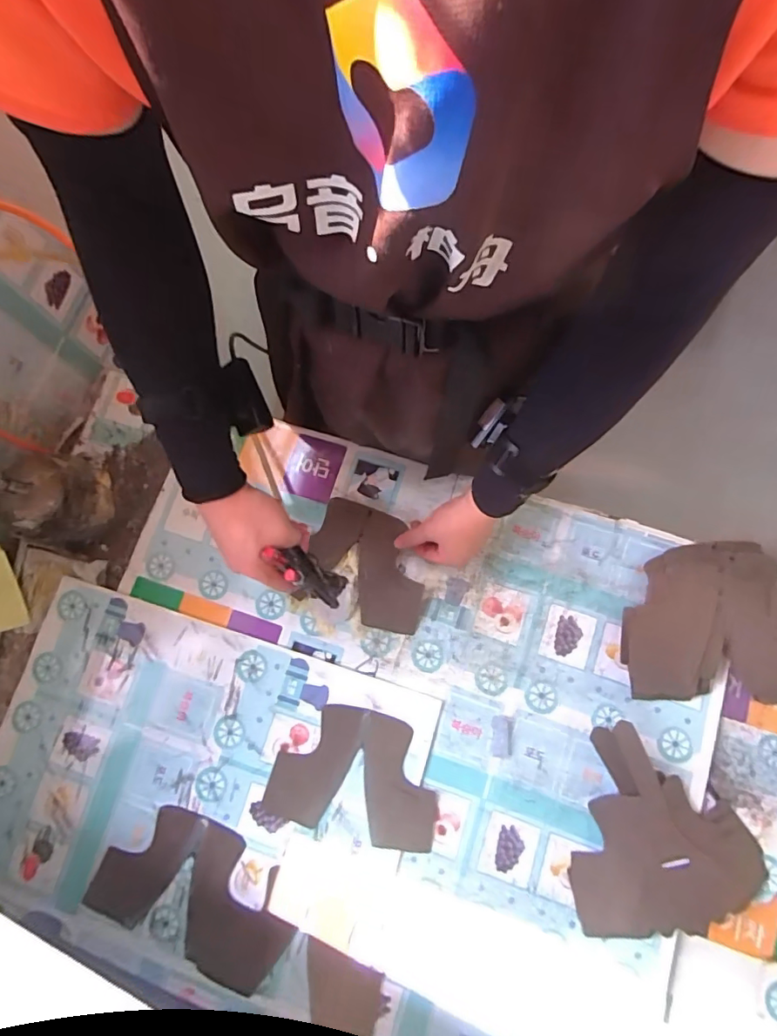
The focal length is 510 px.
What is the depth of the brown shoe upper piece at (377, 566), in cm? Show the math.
Opposite edges: (329, 501), (420, 620)
True span ~ 19.5 cm
Apparent span = sqrt((420 - 329)**2 + (620 - 501)**2) = 150 px
Distance = focal length * true span / apparent span = 510 * 19.5 / 150 = 66.3 cm
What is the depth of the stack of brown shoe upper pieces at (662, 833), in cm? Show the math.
Opposite edges: (627, 722), (627, 939)
True span ~ 24.0 cm
Apparent span = 939 - 722 = 217 px
Distance = focal length * true span / apparent span = 510 * 24.0 / 217 = 56.4 cm
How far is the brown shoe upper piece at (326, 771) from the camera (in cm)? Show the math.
Opposite edges: (273, 763), (439, 809)
True span ~ 20.5 cm
Apparent span = sqrt((439 - 273)**2 + (809 - 763)**2) = 172 px
Distance = focal length * true span / apparent span = 510 * 20.5 / 172 = 60.8 cm
